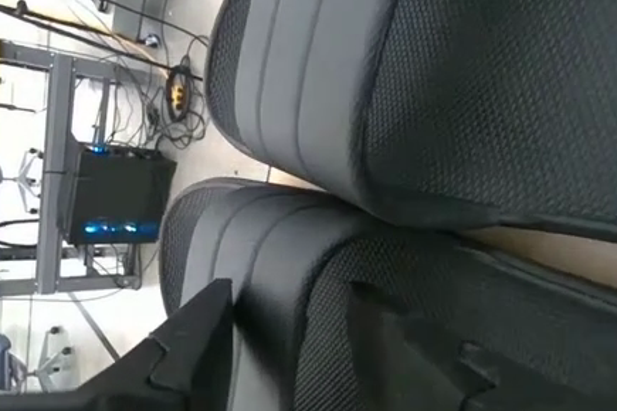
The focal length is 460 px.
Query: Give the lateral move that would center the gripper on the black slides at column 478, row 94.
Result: 0.036 metres right.
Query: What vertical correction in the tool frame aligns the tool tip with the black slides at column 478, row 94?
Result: 0.049 metres up.
